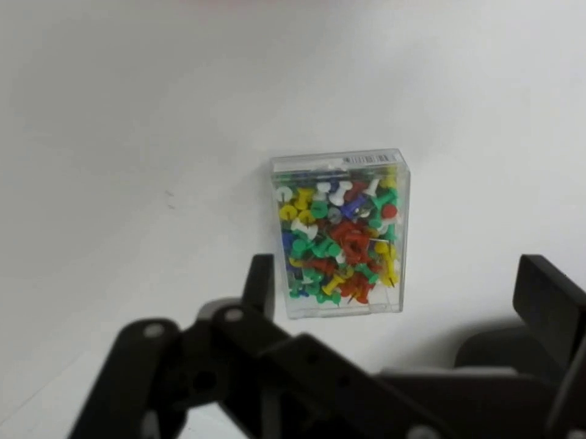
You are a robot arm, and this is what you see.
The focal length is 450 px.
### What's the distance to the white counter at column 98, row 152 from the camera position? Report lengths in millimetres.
The white counter at column 98, row 152 sits about 230 mm away.

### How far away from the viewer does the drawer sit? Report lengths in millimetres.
The camera can't see the drawer from here.

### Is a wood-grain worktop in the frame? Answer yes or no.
no

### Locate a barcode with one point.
column 366, row 160

